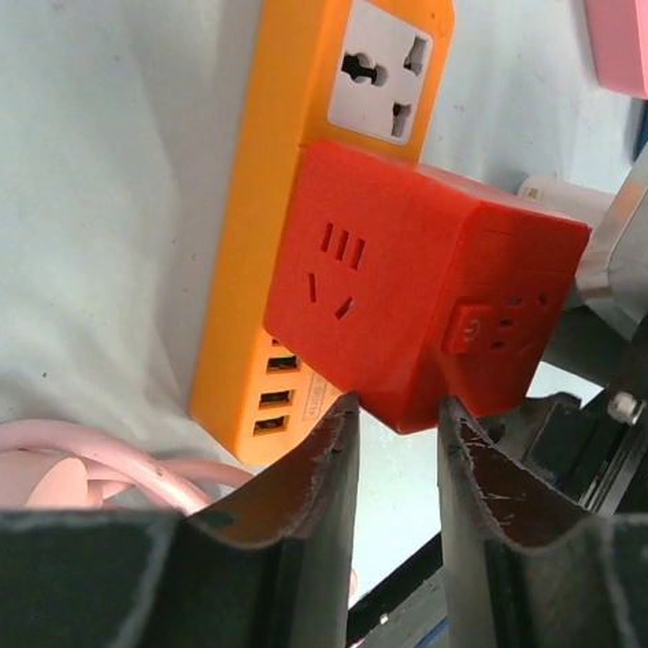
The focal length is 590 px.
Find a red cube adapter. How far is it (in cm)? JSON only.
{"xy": [424, 277], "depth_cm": 13.5}
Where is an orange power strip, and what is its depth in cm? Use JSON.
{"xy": [351, 54], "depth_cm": 16.2}
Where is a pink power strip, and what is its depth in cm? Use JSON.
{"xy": [645, 30], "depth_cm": 25.9}
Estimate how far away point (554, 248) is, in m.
0.154
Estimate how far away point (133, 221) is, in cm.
17.0
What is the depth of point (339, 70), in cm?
16.2
